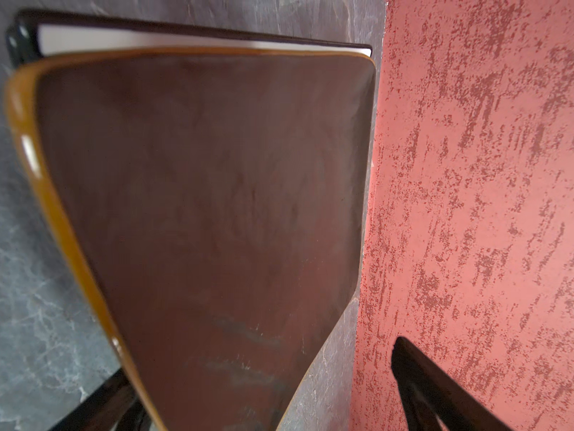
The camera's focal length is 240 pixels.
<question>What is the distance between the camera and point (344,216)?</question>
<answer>About 21.9 cm</answer>
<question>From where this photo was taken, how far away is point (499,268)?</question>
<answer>About 34.7 cm</answer>
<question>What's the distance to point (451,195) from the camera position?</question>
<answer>About 35.4 cm</answer>
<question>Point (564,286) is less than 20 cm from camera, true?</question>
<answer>No</answer>
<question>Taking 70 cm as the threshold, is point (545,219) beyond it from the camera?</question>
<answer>No</answer>
